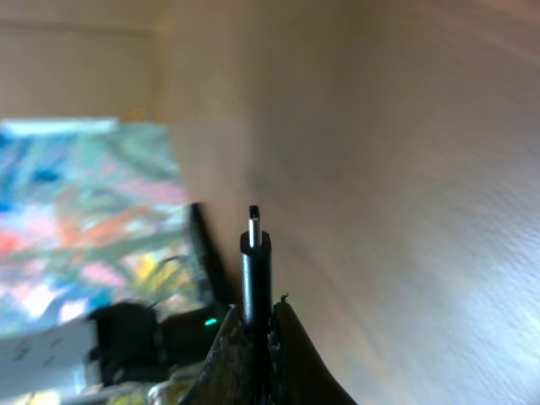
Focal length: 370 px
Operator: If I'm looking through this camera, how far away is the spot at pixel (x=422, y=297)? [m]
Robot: 0.191 m
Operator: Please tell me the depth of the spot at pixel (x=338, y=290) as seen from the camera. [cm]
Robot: 25.9 cm
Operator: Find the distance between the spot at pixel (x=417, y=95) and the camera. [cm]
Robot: 18.4 cm
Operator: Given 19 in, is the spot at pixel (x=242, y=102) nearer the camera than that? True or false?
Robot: true
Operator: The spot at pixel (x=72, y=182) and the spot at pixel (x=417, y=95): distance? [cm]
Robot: 94.3 cm
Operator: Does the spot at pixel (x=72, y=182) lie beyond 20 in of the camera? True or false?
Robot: true
